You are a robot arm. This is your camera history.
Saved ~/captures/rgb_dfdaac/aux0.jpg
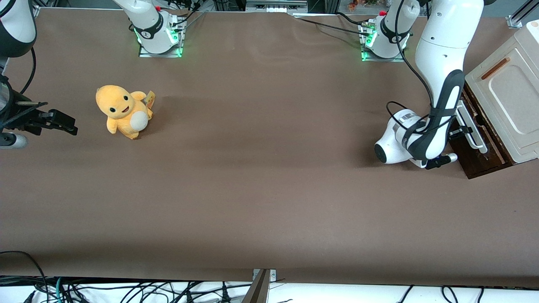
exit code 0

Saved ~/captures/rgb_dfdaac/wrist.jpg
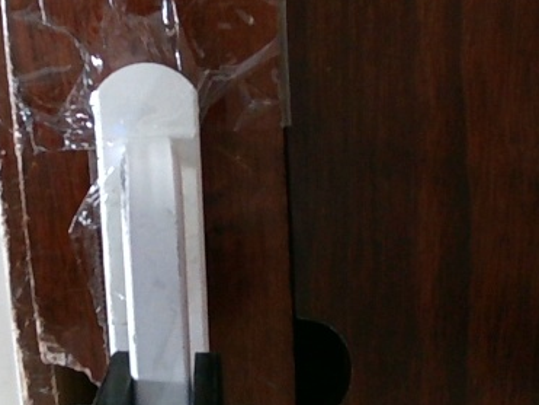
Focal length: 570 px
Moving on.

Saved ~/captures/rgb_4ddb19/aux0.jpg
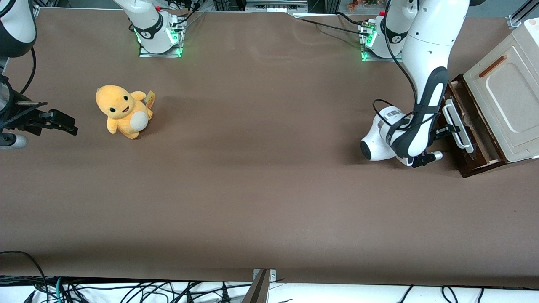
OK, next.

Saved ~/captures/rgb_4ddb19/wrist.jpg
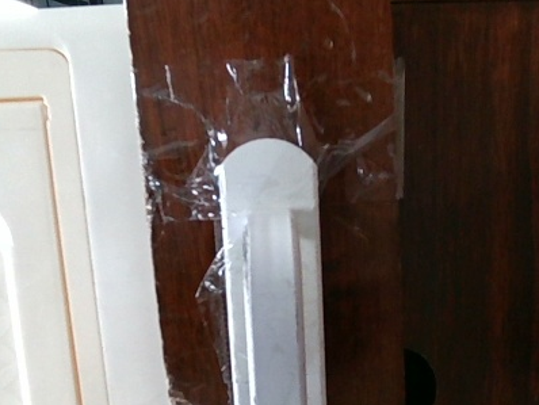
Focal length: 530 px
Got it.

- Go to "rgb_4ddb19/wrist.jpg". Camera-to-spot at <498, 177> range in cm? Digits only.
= 22
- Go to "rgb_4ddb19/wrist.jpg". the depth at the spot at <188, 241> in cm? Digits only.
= 17
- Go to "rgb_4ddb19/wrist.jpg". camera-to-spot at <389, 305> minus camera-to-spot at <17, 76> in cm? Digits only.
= -7
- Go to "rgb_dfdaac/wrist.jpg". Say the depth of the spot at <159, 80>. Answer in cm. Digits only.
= 15
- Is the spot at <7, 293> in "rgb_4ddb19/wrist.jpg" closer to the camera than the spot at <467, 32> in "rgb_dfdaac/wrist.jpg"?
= No.
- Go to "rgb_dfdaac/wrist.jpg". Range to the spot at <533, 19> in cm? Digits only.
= 20
